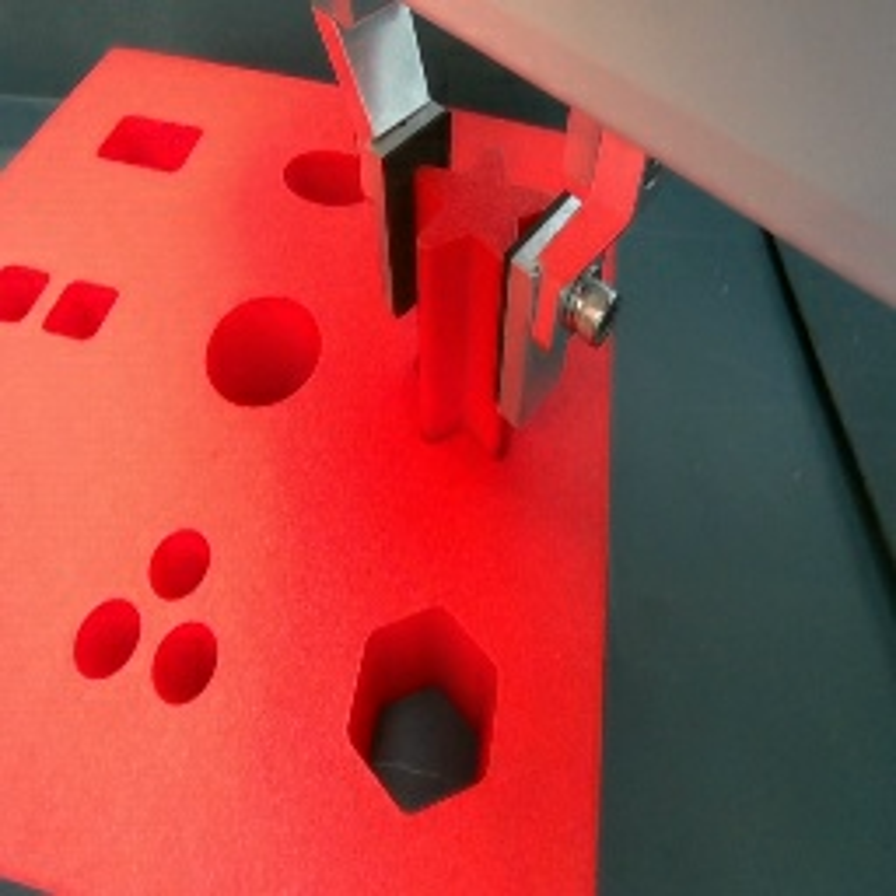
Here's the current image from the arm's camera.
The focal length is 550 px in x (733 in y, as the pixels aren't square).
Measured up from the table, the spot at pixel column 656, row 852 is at 0 millimetres.
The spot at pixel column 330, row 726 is 48 millimetres above the table.
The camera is 177 millimetres above the table.
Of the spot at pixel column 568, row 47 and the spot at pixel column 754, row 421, the spot at pixel column 568, row 47 is higher.
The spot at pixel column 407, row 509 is 49 millimetres above the table.
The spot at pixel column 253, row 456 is 50 millimetres above the table.
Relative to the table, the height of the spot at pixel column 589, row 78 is 139 millimetres.
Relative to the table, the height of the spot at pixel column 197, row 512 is 49 millimetres.
